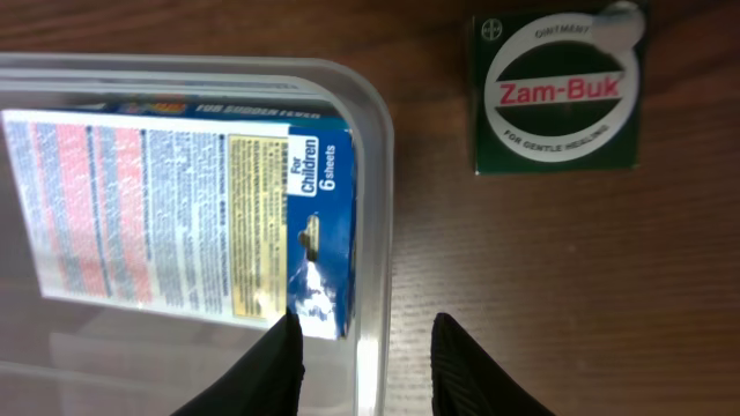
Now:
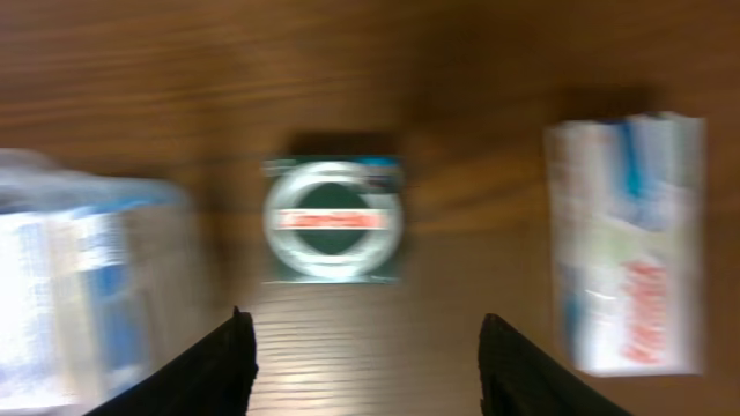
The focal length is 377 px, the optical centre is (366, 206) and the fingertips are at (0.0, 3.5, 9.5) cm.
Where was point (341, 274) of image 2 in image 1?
[566, 159]
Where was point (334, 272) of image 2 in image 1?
[559, 156]
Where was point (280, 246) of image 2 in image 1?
[501, 127]
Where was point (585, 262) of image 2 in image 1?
out of view
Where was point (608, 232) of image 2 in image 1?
out of view
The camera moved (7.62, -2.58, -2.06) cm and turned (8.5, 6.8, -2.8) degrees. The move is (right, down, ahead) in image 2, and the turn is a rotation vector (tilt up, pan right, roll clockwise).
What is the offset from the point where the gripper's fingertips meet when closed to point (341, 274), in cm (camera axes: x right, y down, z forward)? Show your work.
Match in image 1: (566, 159)
Lens distortion: small
Without the rotation = (566, 159) rotated by (-8.5, -6.8, 2.8) degrees = (511, 224)
Parallax in x = 511 - 341 = 170 px
Pixels from centre = 511 - 366 = 145 px
Depth = (focal length * move right - pixels from centre * move ahead) / parallax = (377 * 7.62 - 145 * (-2.06)) / 170 = (2872.74 - (-298.7)) / 170 = 3171.44 / 170 = 18.7 cm
Right of the camera = (x - centre x) * depth / focal length = (341 - 366) * 18.7 / 377 = -1.2 cm
Down from the camera = (y - centre y) * depth / focal length = (274 - 206) * 18.7 / 377 = 3.4 cm
Offset = (right, down, depth) - fingertips = (-1.2, 3.4, 18.7) - (0.0, 3.5, 9.5) = (-1.2, -0.1, 9.2) cm
Between the fingers? no
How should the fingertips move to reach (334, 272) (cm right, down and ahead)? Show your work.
Match in image 1: (559, 156)
Lens distortion: small
Without the rotation = (559, 156) rotated by (-8.5, -6.8, 2.8) degrees = (505, 221)
Parallax in x = 505 - 334 = 171 px
Pixels from centre = 505 - 366 = 139 px
Depth = (focal length * move right - pixels from centre * move ahead) / parallax = (377 * 7.62 - 139 * (-2.06)) / 171 = (2872.74 - (-286.34)) / 171 = 3159.08 / 171 = 18.5 cm
Right of the camera = (x - centre x) * depth / focal length = (334 - 366) * 18.5 / 377 = -1.6 cm
Down from the camera = (y - centre y) * depth / focal length = (272 - 206) * 18.5 / 377 = 3.2 cm
Offset = (right, down, depth) - fingertips = (-1.6, 3.2, 18.5) - (0.0, 3.5, 9.5) = (-1.6, -0.3, 9.0) cm
Between the fingers? no
